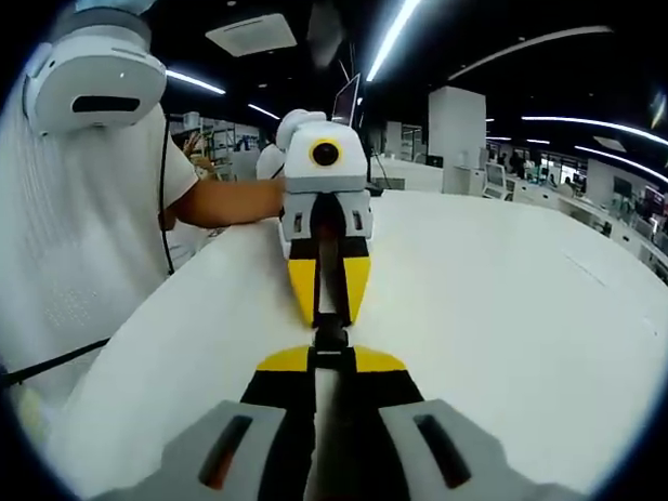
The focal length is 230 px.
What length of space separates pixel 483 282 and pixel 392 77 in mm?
5371

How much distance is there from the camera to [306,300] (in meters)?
0.15

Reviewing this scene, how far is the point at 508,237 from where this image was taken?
0.31m

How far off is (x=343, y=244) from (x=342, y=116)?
865 millimetres

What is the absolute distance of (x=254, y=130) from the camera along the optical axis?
544.4 centimetres

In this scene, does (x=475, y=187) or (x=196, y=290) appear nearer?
(x=196, y=290)

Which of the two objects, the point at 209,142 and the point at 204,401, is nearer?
the point at 204,401

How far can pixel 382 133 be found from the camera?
5173 millimetres

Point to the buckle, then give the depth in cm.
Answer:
(330,337), 13.3 cm

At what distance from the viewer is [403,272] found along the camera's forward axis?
0.22m

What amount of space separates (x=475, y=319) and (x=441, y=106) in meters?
5.26

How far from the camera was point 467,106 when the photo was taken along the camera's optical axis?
344.0cm

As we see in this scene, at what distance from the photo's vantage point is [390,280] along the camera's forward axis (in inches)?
8.30

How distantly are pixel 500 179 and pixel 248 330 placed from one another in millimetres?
3376

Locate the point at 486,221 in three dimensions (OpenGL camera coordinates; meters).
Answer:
(0.312, 0.060, -0.389)

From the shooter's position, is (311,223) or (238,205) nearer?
(311,223)

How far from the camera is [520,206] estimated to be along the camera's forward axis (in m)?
0.58

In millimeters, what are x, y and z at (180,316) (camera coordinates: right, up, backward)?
(-129, -55, -154)
